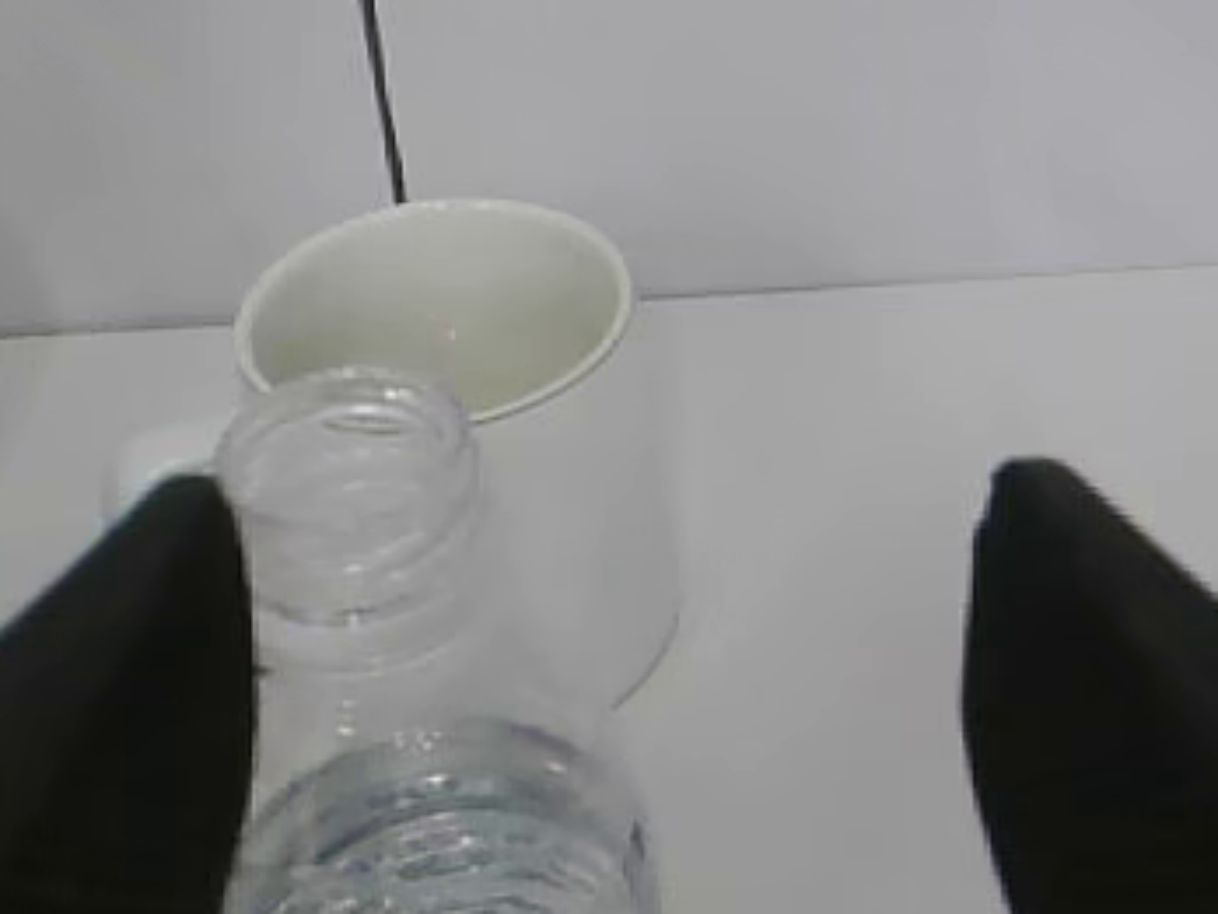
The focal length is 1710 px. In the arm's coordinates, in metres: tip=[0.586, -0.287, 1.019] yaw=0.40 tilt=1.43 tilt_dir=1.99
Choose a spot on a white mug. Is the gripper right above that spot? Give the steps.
White mug: at (502, 302)
Spot straight below the gripper: below the image
Offset right in the image ~ -0.039 m
Offset up in the image ~ 0.227 m
Image right, in the arm's axes = (cos(yaw), sin(yaw)) = (cos(0.40), sin(0.40)) = (0.921, 0.389)
Image up, in the arm's axes = (-sin(yaw), cos(yaw)) = (-0.389, 0.921)
Move = offset right * image right + offset up * image up = -0.039 * (0.921, 0.389) + 0.227 * (-0.389, 0.921) = (-0.124, 0.194) m
Goal = tip + move = (0.586, -0.287) + (-0.124, 0.194) = (0.462, -0.093) m
Length of the move = sqrt((-0.124)**2 + 0.194**2) = 0.230 m
Lined up (within 0.02 m)? 0.230 >= 0.02, so no
